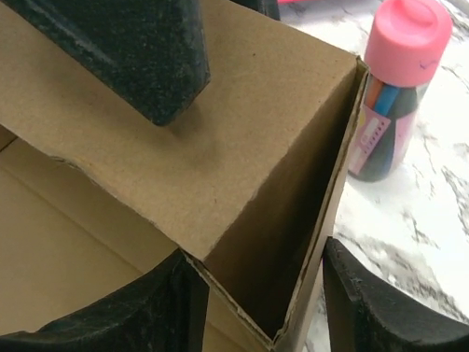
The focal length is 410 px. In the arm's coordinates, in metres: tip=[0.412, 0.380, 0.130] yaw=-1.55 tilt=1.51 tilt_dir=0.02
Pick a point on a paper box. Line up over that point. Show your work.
Paper box: pixel (218, 184)
Where the gripper would land: (266, 247)
Gap right in the image ~ -0.010 m
Gap up in the image ~ -0.024 m (measured in the arm's xy plane; from this camera angle, the point appears above the landing spot)
Image right, in the arm's axes = (cos(yaw), sin(yaw)) = (cos(-1.55), sin(-1.55)) = (0.021, -1.000)
Image up, in the arm's axes = (-sin(yaw), cos(yaw)) = (1.000, 0.021)
Move = gap right * image right + gap up * image up = -0.010 * (0.021, -1.000) + (-0.024) * (1.000, 0.021) = (-0.024, 0.009) m
Goal = tip + move = (0.412, 0.380) + (-0.024, 0.009) = (0.388, 0.389) m
Distance to move = sqrt((-0.024)**2 + 0.009**2) = 0.026 m
Lined up before moving (within 0.02 m)? 0.026 >= 0.02, so no
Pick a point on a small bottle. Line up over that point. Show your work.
Small bottle: pixel (413, 25)
Where the gripper would land: (266, 247)
Gap right in the image ~ 0.074 m
Gap up in the image ~ 0.119 m
Image right, in the arm's axes = (cos(yaw), sin(yaw)) = (cos(-1.55), sin(-1.55)) = (0.021, -1.000)
Image up, in the arm's axes = (-sin(yaw), cos(yaw)) = (1.000, 0.021)
Move = gap right * image right + gap up * image up = 0.074 * (0.021, -1.000) + 0.119 * (1.000, 0.021) = (0.121, -0.072) m
Goal = tip + move = (0.412, 0.380) + (0.121, -0.072) = (0.533, 0.308) m
Distance to move = sqrt(0.121**2 + (-0.072)**2) = 0.141 m
Lined up before moving (within 0.02 m)? 0.141 >= 0.02, so no
